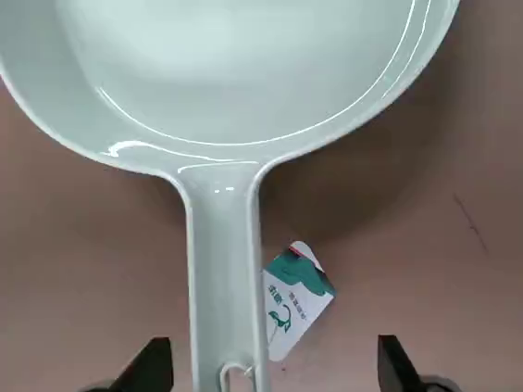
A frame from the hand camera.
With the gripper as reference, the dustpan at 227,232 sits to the left.
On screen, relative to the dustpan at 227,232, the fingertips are lower.
